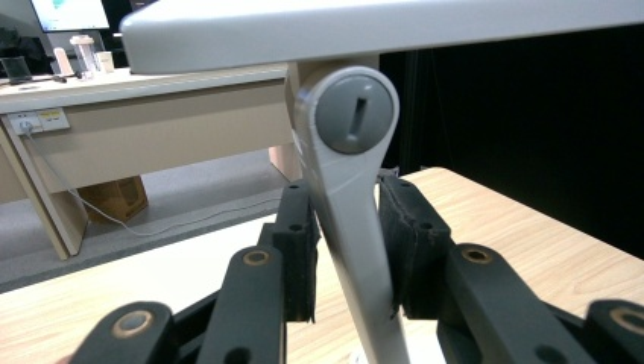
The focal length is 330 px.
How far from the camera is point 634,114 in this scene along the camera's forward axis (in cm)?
89.5

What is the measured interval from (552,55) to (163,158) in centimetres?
158.8

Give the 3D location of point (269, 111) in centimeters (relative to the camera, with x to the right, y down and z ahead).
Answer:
(-26.2, -36.0, 167.3)

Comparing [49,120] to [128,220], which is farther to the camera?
[128,220]

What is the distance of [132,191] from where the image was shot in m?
1.797

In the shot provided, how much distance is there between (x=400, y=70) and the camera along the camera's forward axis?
4.989 ft

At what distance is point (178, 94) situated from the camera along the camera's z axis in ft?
4.752

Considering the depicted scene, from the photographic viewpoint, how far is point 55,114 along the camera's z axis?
126.1 cm

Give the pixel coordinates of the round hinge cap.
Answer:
[353,114]

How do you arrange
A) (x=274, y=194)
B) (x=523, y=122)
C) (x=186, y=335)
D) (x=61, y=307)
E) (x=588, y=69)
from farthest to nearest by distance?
(x=274, y=194) → (x=523, y=122) → (x=588, y=69) → (x=61, y=307) → (x=186, y=335)

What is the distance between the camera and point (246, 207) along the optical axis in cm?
186.0

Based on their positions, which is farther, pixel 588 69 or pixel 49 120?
pixel 49 120

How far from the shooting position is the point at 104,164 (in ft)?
4.713

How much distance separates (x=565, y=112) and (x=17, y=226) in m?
2.580

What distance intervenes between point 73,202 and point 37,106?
0.562m

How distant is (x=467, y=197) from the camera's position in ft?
1.912

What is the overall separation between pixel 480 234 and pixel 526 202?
92.1cm

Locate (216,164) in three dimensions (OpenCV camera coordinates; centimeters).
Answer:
(-77.1, -13.2, 242.3)
